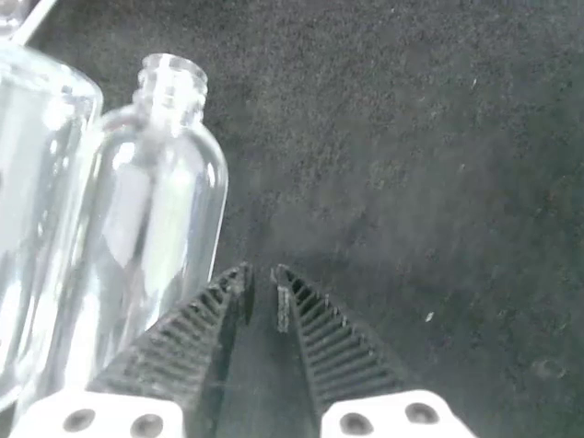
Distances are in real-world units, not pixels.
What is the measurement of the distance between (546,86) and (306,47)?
83 millimetres

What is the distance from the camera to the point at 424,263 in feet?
0.458

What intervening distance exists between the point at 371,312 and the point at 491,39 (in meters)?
0.102

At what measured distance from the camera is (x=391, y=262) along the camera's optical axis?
0.457ft

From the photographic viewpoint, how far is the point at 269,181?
139 millimetres

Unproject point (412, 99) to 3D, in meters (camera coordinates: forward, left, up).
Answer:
(0.142, -0.041, 0.041)

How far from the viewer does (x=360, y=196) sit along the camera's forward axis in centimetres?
14.0

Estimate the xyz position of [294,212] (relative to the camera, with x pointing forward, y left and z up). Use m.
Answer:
(0.139, -0.001, 0.002)

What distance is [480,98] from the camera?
0.469 feet

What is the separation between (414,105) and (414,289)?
6.2 cm

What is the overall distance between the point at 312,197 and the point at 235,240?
29 millimetres

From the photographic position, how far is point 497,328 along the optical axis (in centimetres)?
13.9

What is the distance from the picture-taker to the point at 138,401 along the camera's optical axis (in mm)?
77

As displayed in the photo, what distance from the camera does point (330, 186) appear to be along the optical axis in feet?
0.459

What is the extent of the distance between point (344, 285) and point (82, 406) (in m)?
0.085

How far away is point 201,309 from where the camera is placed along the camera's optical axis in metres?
0.105

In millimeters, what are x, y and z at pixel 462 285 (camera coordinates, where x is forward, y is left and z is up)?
(140, -56, -22)

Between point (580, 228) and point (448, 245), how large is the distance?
0.045 m
